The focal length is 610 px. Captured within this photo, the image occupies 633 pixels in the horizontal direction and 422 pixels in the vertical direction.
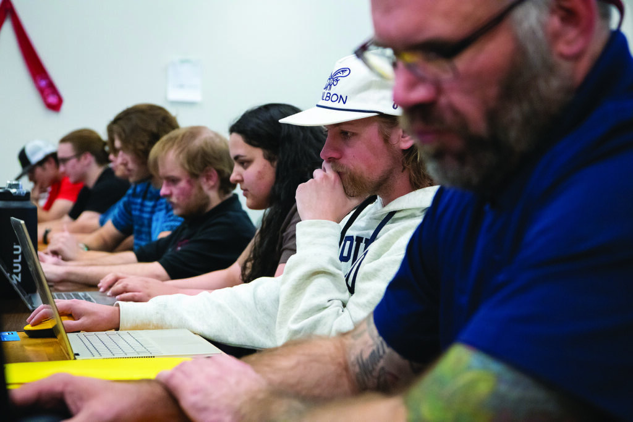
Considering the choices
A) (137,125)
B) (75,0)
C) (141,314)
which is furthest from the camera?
(75,0)

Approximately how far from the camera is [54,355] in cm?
100

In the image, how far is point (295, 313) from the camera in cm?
116

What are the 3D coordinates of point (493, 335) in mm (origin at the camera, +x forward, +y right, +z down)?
(456, 132, 93)

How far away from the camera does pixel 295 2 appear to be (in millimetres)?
4223

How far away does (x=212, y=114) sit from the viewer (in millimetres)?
4234

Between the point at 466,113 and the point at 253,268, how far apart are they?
133 cm

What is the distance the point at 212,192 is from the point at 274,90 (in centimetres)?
208

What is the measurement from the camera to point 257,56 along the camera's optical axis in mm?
4227

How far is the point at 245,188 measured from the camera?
6.45 feet

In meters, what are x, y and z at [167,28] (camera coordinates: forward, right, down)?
(4.16, -1.02, -1.25)

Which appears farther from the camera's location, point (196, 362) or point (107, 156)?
point (107, 156)

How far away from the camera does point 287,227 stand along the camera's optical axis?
176cm

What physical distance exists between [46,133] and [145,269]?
96.7 inches

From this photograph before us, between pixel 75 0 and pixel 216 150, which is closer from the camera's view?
pixel 216 150

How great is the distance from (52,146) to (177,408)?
388cm

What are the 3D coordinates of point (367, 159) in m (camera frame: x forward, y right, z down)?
(1.36, 0.11, -0.11)

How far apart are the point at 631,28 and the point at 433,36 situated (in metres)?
4.01

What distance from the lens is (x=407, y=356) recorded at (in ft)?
2.55

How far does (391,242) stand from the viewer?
3.93ft

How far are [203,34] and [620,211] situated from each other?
160 inches

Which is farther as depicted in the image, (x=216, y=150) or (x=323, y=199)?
(x=216, y=150)

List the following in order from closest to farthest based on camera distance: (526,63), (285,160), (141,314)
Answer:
(526,63) < (141,314) < (285,160)
